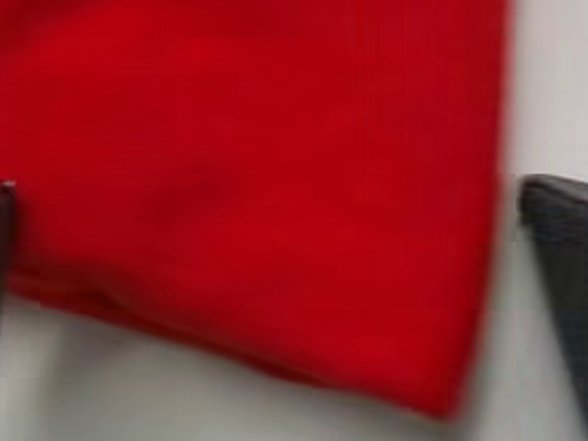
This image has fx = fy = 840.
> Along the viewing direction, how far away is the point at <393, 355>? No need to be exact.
4 inches
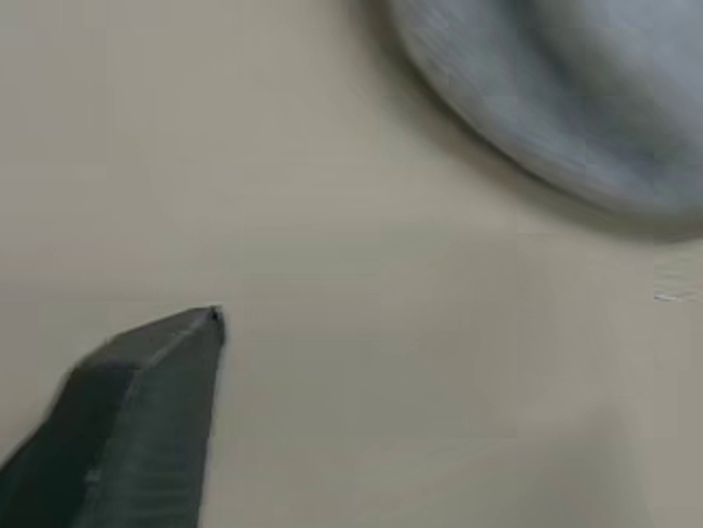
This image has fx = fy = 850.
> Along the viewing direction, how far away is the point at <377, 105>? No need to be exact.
5 inches
